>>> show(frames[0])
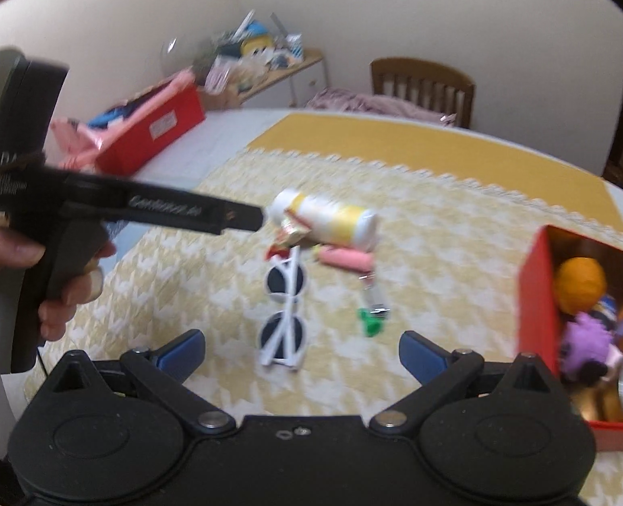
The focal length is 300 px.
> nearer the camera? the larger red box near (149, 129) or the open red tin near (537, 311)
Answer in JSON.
{"estimate": "open red tin"}
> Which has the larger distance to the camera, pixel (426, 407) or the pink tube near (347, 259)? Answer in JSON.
{"estimate": "pink tube near (347, 259)"}
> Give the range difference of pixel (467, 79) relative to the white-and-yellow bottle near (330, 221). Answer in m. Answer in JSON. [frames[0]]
{"estimate_m": 0.461}
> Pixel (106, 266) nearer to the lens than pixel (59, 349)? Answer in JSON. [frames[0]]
{"estimate": false}
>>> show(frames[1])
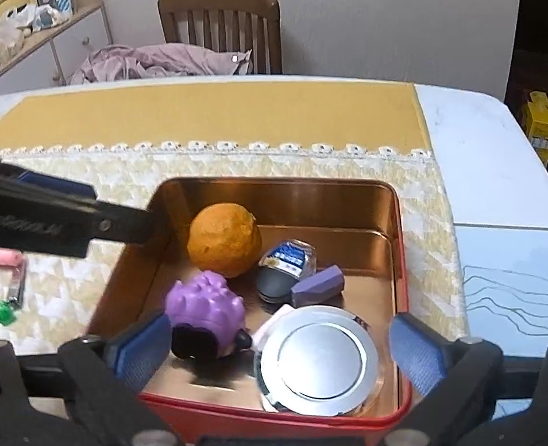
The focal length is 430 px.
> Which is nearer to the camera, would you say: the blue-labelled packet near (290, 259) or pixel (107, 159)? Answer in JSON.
{"estimate": "blue-labelled packet near (290, 259)"}
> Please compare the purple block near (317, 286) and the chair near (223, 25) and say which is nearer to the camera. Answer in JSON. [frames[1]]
{"estimate": "purple block"}
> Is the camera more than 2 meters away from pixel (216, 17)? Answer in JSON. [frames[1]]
{"estimate": false}
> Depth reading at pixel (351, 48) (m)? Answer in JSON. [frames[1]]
{"estimate_m": 1.202}
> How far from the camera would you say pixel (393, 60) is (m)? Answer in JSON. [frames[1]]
{"estimate_m": 1.205}
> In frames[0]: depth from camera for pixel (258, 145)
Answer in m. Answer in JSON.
{"estimate_m": 0.524}
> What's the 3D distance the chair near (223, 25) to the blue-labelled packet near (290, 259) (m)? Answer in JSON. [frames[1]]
{"estimate_m": 1.060}
